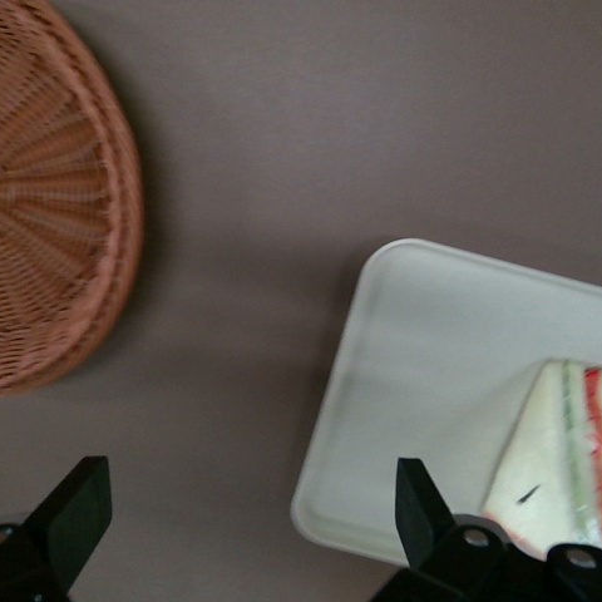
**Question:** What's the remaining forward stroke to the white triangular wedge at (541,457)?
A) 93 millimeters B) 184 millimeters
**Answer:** B

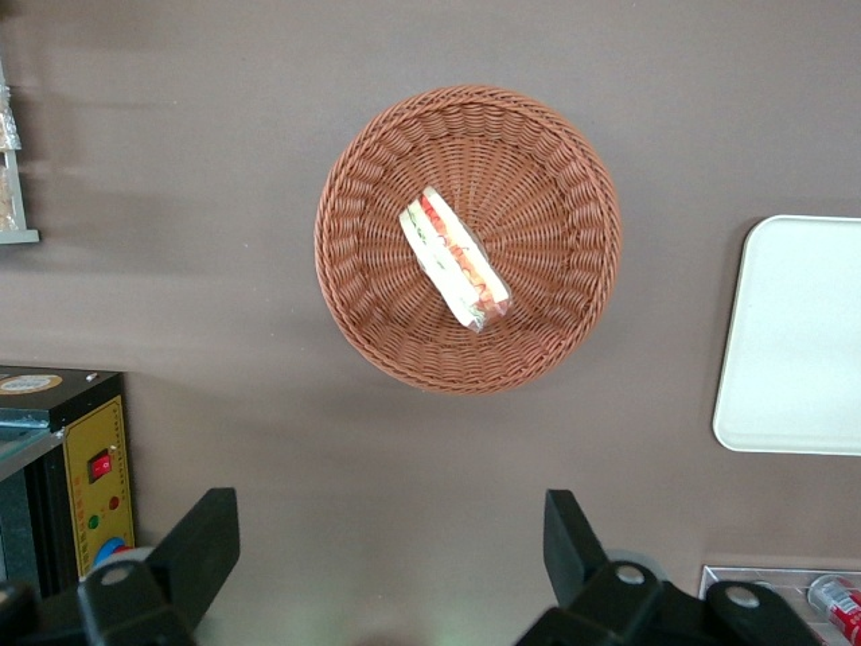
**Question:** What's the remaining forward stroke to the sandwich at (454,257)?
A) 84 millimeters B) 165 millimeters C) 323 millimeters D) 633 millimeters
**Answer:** C

